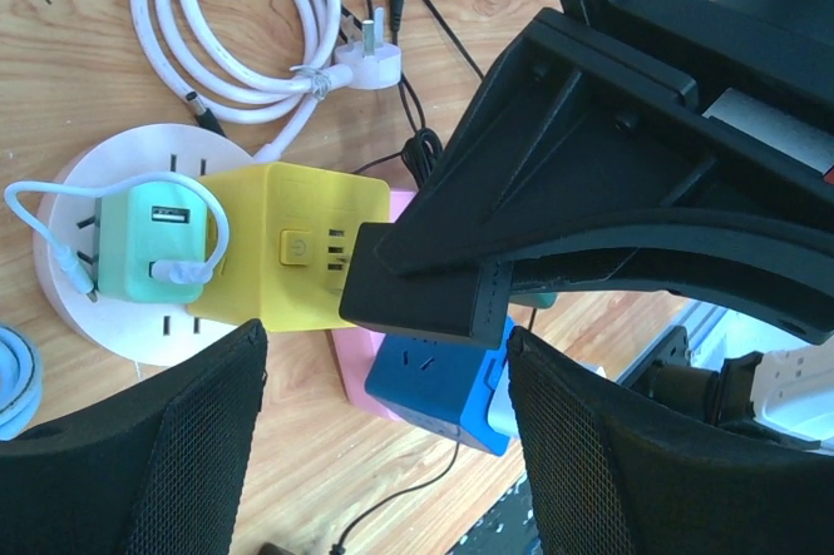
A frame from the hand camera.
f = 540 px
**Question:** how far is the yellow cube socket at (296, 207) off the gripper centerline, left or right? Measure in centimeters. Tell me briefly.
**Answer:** About 3.2 cm left.

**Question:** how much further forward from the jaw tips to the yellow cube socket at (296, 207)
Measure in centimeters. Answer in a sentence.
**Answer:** I'd say 5.4 cm.

